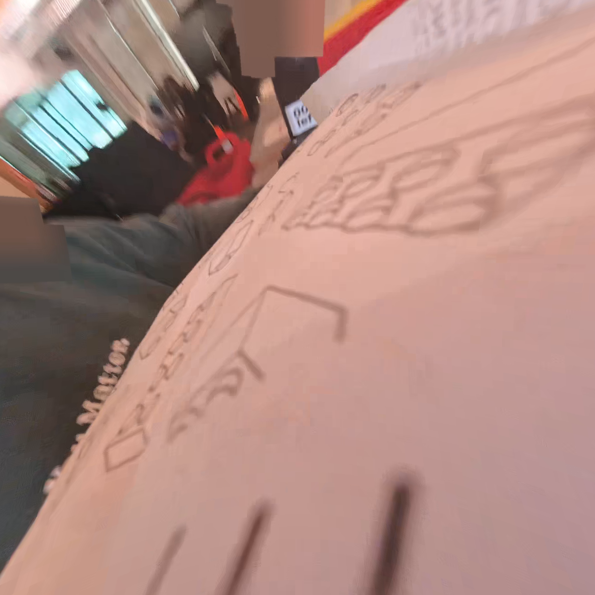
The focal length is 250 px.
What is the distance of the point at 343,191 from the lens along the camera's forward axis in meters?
0.072

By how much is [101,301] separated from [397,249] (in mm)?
351

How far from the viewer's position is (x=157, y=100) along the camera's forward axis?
3.569m

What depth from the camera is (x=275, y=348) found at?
51 millimetres

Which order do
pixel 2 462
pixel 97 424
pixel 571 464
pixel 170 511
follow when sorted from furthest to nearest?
pixel 2 462, pixel 97 424, pixel 170 511, pixel 571 464

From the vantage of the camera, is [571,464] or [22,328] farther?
[22,328]

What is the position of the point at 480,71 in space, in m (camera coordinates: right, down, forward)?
(0.047, -0.058, 0.064)

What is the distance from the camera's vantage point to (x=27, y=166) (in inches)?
159.87

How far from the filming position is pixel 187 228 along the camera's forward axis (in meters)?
0.424

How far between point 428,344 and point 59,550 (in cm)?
7.2

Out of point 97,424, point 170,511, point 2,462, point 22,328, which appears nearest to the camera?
point 170,511

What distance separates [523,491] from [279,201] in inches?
4.15

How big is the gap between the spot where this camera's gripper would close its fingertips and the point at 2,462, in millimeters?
250

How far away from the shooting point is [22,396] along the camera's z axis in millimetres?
207

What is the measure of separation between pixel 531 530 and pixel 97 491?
0.230 feet

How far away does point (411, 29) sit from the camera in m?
0.097

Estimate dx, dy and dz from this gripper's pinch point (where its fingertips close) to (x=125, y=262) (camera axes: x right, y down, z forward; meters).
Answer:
(-0.246, -0.042, 0.213)

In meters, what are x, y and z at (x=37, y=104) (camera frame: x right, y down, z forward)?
(-4.092, -3.034, 3.927)

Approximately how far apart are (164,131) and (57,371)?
4747mm

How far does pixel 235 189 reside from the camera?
82.7cm

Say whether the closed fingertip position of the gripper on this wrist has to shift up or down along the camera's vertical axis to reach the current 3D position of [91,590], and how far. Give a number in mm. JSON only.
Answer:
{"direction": "down", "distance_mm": 51}

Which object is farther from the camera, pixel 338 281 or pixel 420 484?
pixel 338 281

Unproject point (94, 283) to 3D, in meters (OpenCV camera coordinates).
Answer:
(-0.246, -0.017, 0.303)

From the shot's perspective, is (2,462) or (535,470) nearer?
(535,470)

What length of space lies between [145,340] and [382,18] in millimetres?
1083

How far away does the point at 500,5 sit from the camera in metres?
0.072

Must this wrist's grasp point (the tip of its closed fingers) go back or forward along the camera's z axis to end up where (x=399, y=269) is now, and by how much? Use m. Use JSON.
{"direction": "back", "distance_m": 0.101}
